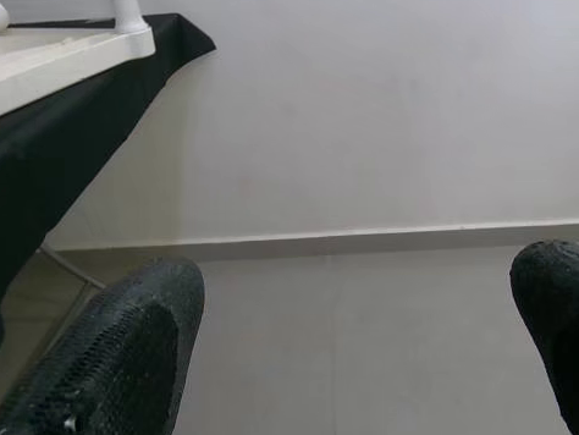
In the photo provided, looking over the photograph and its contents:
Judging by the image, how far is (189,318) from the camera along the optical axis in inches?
3.54

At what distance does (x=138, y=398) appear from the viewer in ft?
0.233

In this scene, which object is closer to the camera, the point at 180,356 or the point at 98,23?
the point at 180,356

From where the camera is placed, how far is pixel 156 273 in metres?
0.087

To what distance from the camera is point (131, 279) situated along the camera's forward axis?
0.083 meters

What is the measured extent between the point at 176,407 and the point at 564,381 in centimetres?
6.7

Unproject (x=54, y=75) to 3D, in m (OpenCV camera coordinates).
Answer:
(-0.327, -0.199, 0.706)

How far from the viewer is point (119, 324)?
72mm

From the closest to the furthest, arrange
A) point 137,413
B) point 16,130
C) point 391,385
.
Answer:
point 137,413 → point 16,130 → point 391,385

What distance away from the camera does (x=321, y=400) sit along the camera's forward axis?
0.908 m

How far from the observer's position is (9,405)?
0.064 m

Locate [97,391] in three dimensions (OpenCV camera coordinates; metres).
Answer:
(-0.024, 0.022, 0.063)

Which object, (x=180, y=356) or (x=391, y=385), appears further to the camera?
(x=391, y=385)

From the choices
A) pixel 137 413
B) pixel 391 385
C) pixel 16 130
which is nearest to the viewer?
pixel 137 413

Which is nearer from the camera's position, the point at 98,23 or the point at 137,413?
the point at 137,413

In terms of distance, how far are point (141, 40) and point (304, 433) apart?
0.732 metres

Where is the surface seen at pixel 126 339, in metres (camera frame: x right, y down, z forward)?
(-0.023, 0.017, 0.071)

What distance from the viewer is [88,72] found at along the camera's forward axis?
0.766 m

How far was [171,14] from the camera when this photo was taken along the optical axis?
3.152 feet

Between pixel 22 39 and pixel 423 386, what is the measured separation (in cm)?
88.5

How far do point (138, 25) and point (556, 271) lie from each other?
904mm

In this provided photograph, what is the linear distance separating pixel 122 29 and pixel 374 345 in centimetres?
73.9
